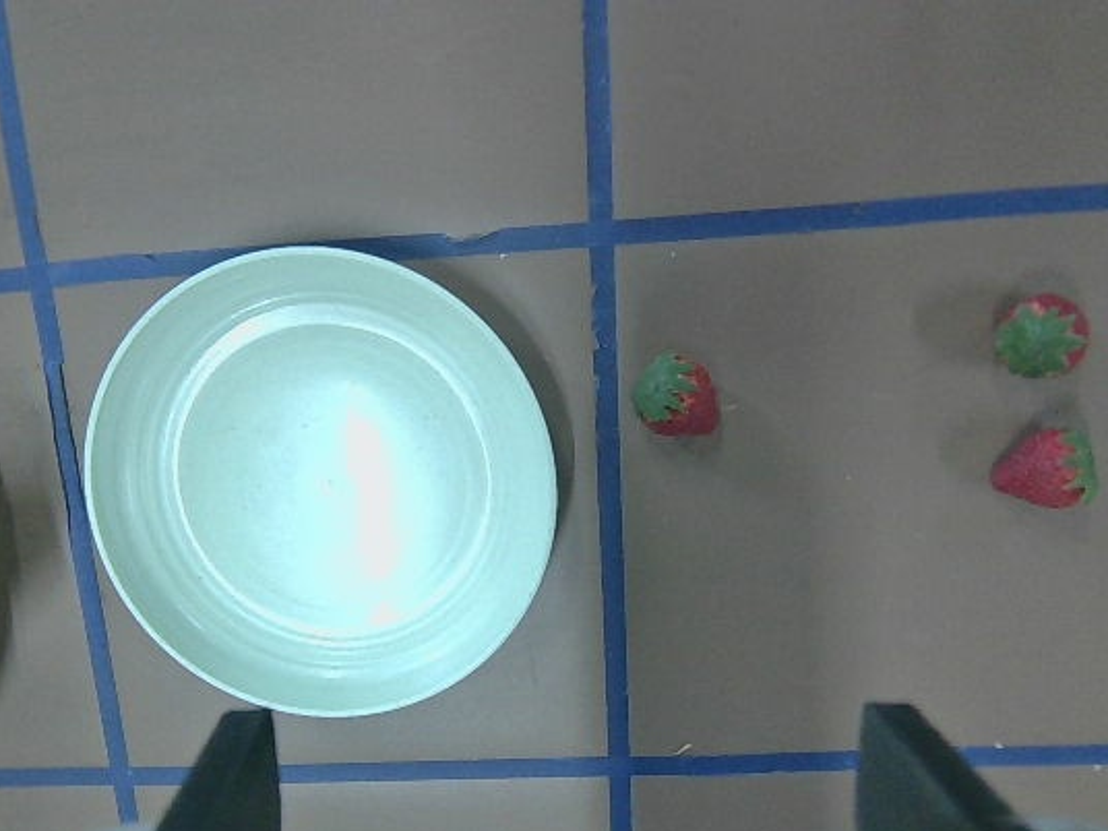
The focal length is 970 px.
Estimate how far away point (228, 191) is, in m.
0.396
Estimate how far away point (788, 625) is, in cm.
41.9
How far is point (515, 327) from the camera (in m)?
0.399
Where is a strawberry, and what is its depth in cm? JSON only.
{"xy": [1047, 470], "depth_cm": 36.9}
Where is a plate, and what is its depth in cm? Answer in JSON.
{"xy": [321, 486], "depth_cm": 41.6}
